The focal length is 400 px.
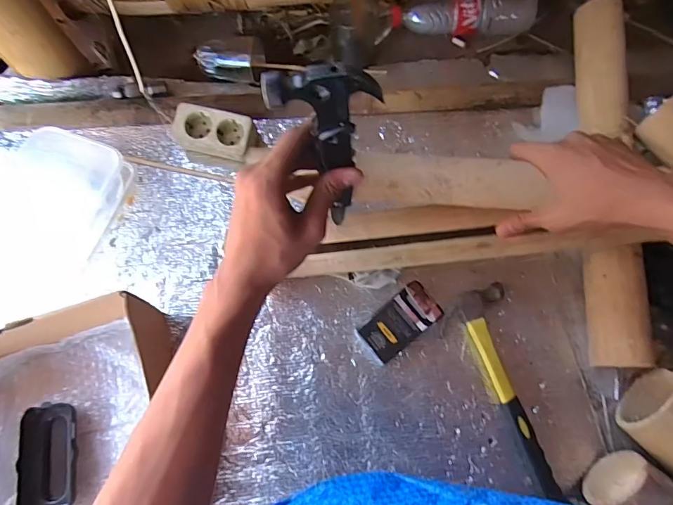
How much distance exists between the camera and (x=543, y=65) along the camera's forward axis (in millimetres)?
658

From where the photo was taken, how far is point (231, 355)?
0.303 meters

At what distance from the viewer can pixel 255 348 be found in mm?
493

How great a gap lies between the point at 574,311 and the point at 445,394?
0.646 ft

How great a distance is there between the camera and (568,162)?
358 mm

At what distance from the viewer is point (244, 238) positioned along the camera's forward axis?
0.298 metres

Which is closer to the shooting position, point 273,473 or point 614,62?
point 273,473

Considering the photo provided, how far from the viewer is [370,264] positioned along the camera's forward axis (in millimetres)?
460

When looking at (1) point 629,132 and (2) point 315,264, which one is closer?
(2) point 315,264

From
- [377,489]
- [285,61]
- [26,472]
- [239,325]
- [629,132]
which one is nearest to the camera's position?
[377,489]

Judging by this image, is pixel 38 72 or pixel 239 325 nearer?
pixel 239 325

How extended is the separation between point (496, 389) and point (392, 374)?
124mm

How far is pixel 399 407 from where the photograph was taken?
47.4 centimetres

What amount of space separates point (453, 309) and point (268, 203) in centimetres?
31.0

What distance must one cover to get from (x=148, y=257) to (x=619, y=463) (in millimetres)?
611

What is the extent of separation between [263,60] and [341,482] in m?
0.629

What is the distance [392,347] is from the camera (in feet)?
1.590

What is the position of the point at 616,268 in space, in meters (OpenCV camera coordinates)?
(0.326, 0.019, 0.466)

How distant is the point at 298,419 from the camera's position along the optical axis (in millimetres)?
469

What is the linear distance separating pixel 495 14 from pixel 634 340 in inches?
20.15

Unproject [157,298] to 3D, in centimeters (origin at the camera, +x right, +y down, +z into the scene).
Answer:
(-23.0, 5.9, 51.2)

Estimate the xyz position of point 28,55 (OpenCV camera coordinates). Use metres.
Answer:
(-0.404, -0.258, 0.524)

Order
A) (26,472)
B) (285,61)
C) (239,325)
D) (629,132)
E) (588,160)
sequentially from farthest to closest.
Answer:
(285,61), (629,132), (26,472), (588,160), (239,325)
